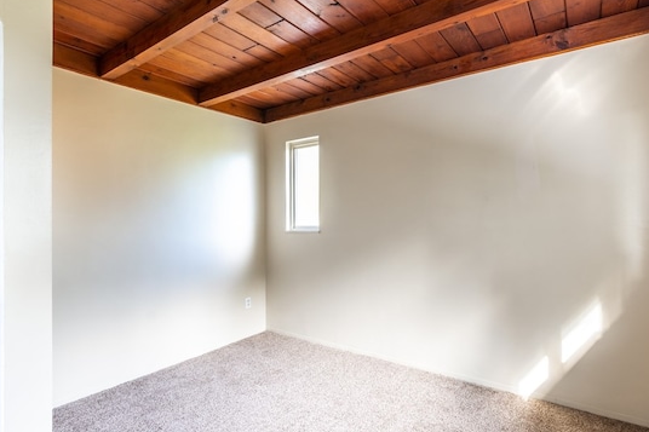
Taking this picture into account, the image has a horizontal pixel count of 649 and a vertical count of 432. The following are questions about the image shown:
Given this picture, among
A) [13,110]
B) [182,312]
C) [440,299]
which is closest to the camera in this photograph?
[13,110]

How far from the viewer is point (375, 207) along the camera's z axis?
3.09 metres

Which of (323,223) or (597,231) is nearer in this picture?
(597,231)

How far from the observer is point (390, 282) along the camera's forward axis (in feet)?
9.89

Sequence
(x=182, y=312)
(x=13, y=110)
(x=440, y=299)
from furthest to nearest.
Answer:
(x=182, y=312), (x=440, y=299), (x=13, y=110)

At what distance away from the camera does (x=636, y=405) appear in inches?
78.4

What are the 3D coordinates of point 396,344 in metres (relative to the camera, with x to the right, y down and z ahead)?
(0.62, 1.08, 3.00)

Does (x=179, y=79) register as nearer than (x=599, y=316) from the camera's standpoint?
No

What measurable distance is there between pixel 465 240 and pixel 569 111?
1076 mm

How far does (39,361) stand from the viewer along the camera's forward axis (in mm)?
1641

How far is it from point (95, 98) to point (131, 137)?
339mm

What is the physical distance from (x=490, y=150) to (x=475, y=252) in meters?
0.74

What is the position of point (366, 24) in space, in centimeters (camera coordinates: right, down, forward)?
(26, -116, 216)

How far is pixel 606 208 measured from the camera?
207 cm

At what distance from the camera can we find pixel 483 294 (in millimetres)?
2527

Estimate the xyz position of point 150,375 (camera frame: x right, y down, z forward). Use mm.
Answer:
(-1356, 1258, 2937)

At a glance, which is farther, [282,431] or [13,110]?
[282,431]

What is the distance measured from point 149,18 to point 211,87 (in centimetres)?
106

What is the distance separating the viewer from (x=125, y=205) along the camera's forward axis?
2.85 m

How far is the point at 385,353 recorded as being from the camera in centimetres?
307

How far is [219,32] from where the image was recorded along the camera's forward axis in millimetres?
2292

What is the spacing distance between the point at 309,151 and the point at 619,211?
2651 millimetres

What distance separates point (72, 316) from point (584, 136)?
3591 mm
